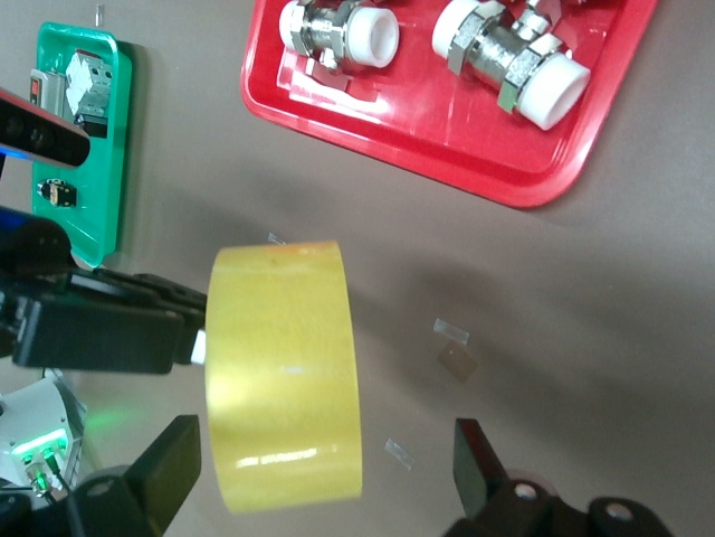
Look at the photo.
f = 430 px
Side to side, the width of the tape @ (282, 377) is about 53 mm.
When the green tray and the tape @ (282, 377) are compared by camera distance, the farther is the green tray.
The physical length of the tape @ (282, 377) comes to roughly 106 mm.
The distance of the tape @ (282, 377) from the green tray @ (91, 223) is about 676 mm.
